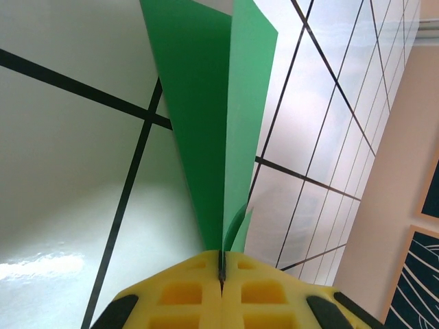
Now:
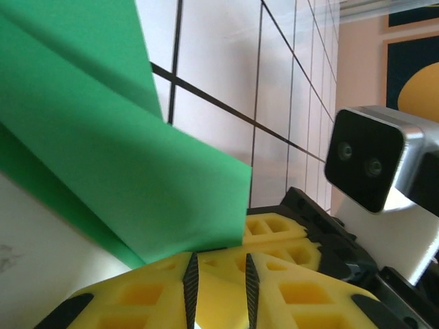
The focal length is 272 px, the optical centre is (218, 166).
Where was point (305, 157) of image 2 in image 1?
[325, 192]
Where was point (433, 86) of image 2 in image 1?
out of view
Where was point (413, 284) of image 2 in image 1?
out of view
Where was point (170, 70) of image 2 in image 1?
[146, 107]
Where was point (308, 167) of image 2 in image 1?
[326, 203]
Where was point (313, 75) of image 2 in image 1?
[358, 105]
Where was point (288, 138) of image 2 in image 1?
[306, 174]
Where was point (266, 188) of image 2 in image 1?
[261, 228]
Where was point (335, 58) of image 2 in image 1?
[396, 85]
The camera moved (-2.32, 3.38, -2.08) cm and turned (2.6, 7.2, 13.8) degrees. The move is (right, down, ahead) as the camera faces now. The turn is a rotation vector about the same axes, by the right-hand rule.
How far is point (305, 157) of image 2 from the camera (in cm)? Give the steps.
In image 1: (325, 192)
Lens distortion: small
Corrected for the turn = (325, 192) rotated by (-2.6, -7.2, -13.8) degrees = (292, 182)
Parallax in y = 182 − 157 = 25 px
Pixels from centre = 182 − 166 = 16 px
Depth = (focal length × move down − pixels from centre × move ahead) / parallax = (272 × 3.38 − 16 × (-2.08)) / 25 = (919.36 − (-33.28)) / 25 = 952.64 / 25 = 38.1 cm
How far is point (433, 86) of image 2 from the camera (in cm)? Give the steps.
In image 1: out of view, so can't triangulate
Depth by eye ≈ 62.8 cm
